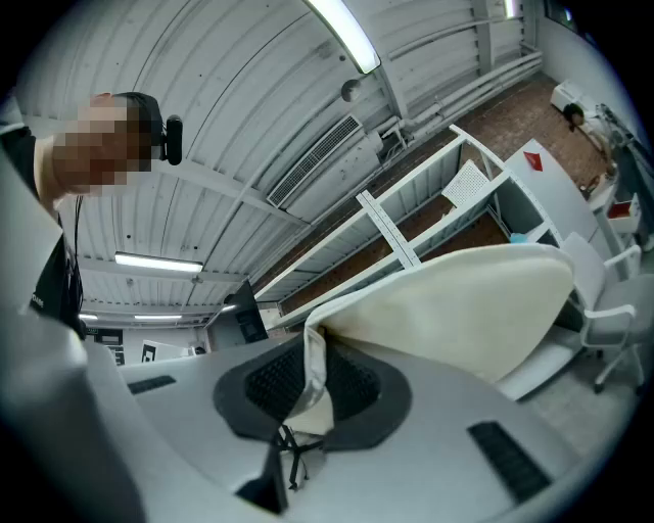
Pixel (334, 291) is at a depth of 121 cm.
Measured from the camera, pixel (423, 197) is 132 cm away.
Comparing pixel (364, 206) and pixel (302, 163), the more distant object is pixel (302, 163).
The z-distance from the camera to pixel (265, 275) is 287 cm.
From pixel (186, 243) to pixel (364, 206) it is 241 cm.
